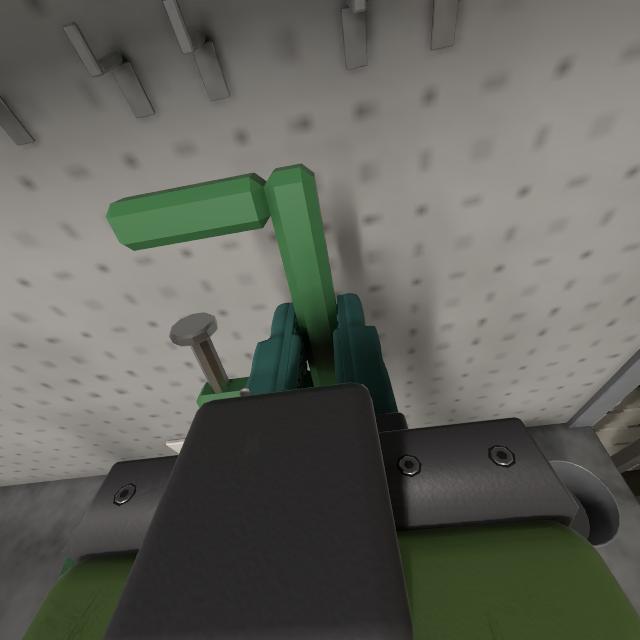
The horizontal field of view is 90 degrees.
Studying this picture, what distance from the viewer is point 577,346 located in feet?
1.31

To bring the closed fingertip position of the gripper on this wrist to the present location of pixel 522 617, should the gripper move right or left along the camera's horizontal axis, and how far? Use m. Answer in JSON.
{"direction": "right", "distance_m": 0.026}

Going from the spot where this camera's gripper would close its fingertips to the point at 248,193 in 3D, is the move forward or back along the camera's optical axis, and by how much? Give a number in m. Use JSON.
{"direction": "back", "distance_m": 0.048}

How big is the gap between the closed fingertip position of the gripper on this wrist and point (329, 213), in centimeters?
11.9

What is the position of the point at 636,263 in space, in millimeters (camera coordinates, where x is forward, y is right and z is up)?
(299, 295, 53)

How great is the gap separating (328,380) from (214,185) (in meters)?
0.10

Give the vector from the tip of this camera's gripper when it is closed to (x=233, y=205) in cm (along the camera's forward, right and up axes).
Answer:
(-4.6, -3.1, 4.1)

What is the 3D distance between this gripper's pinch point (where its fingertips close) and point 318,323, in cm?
2.0

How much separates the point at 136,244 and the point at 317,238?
0.07 metres

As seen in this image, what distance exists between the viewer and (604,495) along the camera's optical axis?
42.4 centimetres

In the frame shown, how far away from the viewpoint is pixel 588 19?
6.60 inches

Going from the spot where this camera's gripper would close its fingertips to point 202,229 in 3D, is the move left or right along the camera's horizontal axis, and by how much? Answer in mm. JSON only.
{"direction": "left", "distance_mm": 43}

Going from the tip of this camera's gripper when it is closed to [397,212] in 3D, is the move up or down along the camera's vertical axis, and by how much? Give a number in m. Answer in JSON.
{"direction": "up", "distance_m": 0.084}

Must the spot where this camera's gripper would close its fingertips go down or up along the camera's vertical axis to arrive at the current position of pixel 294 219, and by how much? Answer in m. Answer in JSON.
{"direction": "up", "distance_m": 0.037}

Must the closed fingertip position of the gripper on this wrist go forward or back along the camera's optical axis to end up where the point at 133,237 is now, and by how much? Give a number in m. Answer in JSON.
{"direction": "back", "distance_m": 0.040}

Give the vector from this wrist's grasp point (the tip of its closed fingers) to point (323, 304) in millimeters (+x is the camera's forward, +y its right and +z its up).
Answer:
(-25, 1, 8)

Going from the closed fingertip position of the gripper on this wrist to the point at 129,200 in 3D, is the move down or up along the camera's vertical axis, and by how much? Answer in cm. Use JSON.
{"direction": "up", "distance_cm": 4.4}

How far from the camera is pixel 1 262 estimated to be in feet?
0.86

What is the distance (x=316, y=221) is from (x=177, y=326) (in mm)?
83

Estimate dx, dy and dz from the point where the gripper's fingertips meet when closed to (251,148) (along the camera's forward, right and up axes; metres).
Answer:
(0.049, -0.045, 0.112)
